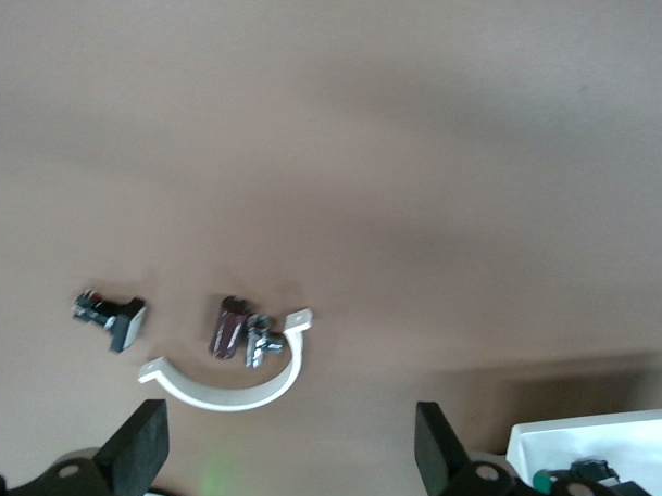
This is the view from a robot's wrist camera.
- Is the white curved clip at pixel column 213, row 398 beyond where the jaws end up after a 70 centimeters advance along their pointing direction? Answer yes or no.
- no
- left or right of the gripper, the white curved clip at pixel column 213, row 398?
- left
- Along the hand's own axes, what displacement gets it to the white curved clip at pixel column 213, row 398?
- 10.8 centimeters to the left, 11.7 centimeters down, 30.4 centimeters forward
